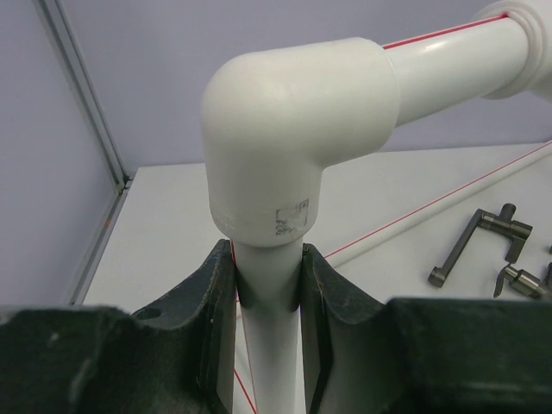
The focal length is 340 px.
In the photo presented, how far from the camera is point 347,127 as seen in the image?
76 mm

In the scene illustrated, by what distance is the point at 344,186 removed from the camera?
66.1cm

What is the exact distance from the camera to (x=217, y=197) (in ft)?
0.28

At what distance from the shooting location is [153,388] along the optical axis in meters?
0.05

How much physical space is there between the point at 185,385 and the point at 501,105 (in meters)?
0.83

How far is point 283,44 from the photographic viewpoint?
593 millimetres

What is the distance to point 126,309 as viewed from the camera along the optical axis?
0.47 metres

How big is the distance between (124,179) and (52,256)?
10.32 inches

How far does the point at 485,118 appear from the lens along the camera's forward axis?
711mm

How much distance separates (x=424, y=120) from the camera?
708mm

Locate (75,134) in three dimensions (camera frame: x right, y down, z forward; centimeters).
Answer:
(-36.0, -13.2, 60.1)

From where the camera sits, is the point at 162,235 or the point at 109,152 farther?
the point at 109,152

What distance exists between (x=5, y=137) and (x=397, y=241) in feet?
1.92

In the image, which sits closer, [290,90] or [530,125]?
[290,90]

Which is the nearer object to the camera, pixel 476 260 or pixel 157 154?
pixel 476 260

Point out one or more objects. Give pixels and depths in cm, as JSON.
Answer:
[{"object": "desk", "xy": [172, 224], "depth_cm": 59.8}]

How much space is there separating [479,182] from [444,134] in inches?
5.96

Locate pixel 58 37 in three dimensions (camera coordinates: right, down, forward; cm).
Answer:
(-35.9, -28.1, 55.0)
